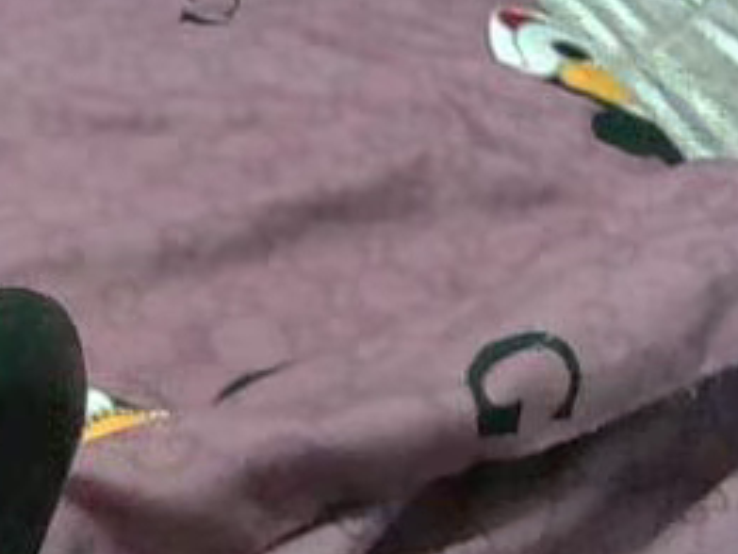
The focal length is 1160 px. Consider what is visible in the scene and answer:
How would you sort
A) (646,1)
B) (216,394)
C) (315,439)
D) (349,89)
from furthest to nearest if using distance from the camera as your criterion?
(646,1) > (349,89) > (216,394) > (315,439)

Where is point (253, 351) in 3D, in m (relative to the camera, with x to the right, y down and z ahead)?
(-0.032, 0.021, 0.315)

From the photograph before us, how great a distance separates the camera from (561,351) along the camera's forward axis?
8.62 inches

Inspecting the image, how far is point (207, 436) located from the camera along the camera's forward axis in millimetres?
203

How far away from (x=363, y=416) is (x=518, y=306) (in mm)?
43

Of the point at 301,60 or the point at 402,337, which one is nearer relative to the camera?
the point at 402,337

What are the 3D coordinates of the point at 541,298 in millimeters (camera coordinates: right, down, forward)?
(34, 4, 231)

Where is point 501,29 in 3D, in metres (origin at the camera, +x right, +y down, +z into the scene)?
(0.060, -0.112, 0.519)

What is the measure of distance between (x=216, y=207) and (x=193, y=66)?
10.0 centimetres

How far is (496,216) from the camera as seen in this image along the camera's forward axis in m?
0.389

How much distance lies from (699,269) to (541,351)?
0.044 m

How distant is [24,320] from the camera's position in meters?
0.094

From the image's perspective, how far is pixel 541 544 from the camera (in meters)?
0.226

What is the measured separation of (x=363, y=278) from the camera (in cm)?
35.0

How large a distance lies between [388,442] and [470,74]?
29.7 cm

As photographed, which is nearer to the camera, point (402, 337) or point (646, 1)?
point (402, 337)

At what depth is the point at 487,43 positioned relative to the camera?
19.98 inches

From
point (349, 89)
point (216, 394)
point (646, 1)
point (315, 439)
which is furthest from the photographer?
point (646, 1)

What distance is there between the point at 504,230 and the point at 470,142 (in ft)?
0.175

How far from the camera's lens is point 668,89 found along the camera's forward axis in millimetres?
558

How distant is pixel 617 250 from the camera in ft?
0.816
